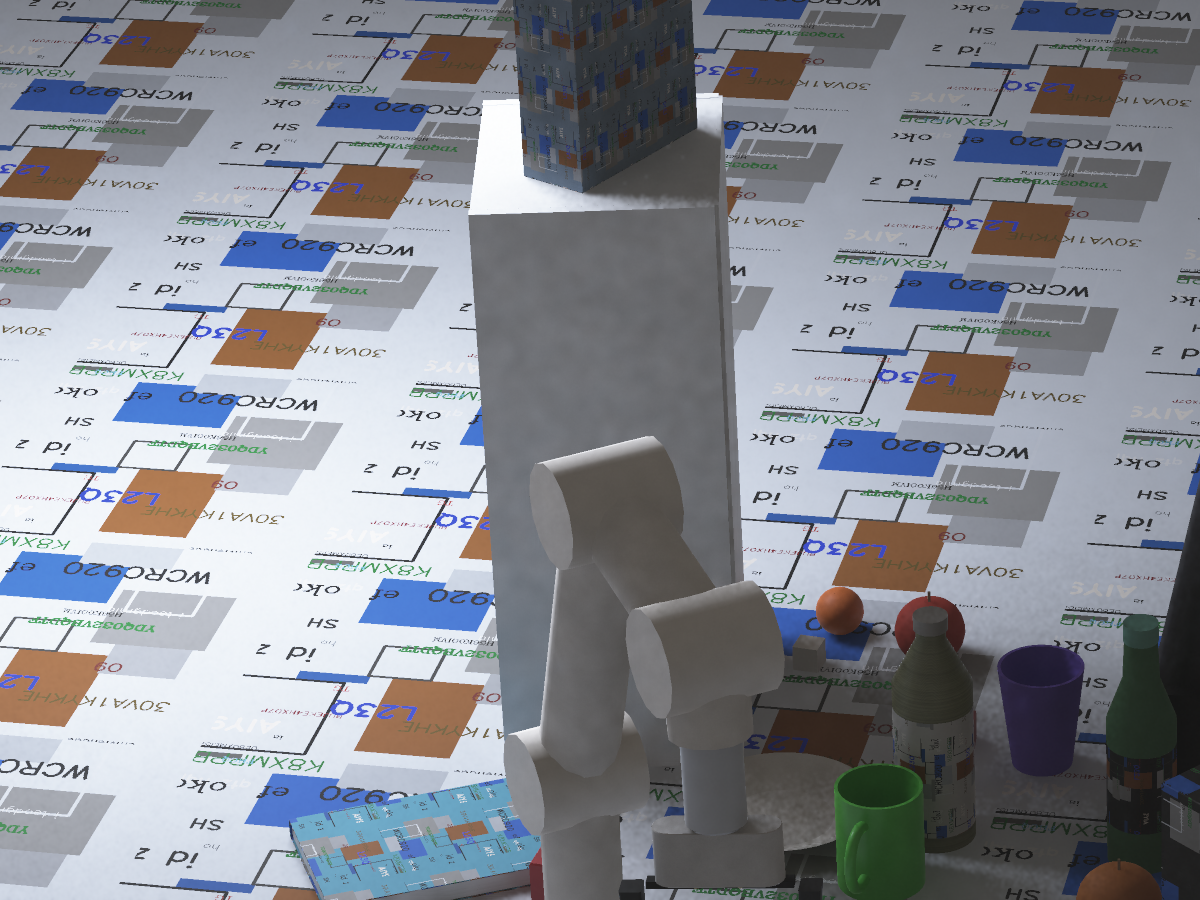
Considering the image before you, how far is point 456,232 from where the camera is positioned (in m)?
5.901

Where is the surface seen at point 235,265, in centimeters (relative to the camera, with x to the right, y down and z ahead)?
(-39.0, -19.8, 585.6)

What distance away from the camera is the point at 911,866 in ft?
15.288

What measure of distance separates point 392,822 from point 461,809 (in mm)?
62

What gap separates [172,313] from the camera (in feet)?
18.896

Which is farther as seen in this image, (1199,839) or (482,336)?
(482,336)

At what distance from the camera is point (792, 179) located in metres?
5.978

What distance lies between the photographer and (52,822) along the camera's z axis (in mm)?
4854

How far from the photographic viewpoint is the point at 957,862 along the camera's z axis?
4.717 metres

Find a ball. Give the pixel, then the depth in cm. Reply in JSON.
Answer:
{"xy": [839, 610], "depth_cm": 505.2}

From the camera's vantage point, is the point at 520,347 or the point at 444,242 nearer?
the point at 520,347

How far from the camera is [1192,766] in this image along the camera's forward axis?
4701 mm

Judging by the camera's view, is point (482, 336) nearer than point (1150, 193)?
Yes

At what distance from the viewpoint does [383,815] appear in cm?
480.0

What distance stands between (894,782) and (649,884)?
1.558 feet

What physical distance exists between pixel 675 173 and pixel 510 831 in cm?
59.2

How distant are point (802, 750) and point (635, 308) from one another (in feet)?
1.555

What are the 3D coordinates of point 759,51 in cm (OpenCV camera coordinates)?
(18.4, -45.9, 629.3)

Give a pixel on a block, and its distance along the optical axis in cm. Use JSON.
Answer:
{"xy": [809, 653], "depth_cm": 501.3}
